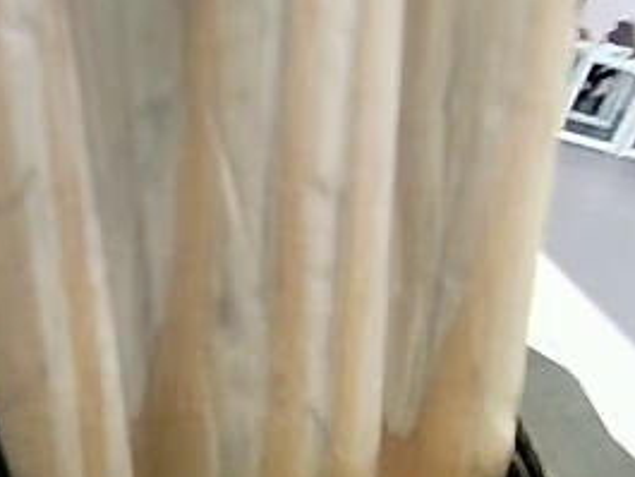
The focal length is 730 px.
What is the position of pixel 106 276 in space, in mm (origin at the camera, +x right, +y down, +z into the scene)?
(-18, 3, 59)

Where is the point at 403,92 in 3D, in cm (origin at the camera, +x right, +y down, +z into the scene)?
(0.7, -1.1, 5.9)

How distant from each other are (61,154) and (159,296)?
0.014 m

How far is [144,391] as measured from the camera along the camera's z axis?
0.061 m

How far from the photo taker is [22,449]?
6.1 cm

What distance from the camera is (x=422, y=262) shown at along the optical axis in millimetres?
60

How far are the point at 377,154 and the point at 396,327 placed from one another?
0.56 inches

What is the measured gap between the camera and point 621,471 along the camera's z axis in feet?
0.207

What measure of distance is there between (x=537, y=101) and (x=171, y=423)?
3.9cm

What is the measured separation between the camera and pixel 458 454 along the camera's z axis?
0.204 ft

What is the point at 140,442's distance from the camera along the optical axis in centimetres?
6.0

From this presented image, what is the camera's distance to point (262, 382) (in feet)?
0.194

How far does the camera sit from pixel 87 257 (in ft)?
0.190

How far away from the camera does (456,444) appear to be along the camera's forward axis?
6.2 cm

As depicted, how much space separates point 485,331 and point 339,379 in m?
0.013

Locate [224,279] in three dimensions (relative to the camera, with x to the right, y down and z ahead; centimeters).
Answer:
(-0.8, 0.3, 5.9)
